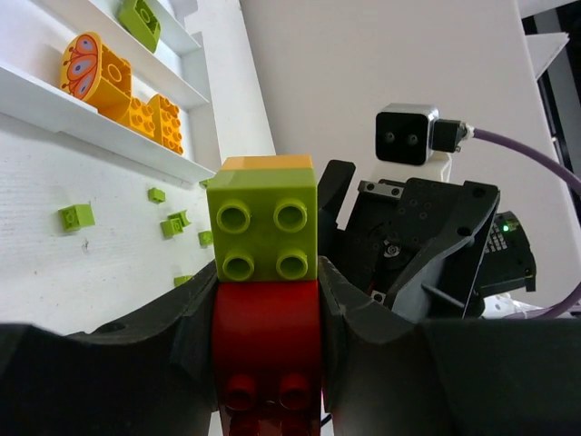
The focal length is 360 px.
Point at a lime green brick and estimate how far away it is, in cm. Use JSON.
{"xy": [263, 209], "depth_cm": 10.6}
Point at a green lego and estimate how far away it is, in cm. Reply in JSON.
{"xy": [136, 15], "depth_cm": 34.5}
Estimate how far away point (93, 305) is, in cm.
25.6
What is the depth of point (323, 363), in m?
0.105
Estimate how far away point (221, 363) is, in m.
0.105
